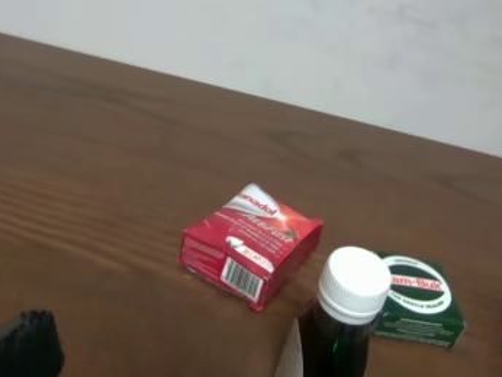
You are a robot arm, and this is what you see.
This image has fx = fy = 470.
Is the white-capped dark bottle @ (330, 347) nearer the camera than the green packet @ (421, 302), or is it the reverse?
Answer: white-capped dark bottle
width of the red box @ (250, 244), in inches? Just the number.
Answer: 2.9
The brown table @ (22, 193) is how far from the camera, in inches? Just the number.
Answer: 14.6
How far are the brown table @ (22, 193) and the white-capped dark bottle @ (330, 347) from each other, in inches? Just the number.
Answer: 11.0
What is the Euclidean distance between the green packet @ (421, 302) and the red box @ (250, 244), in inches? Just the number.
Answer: 4.9
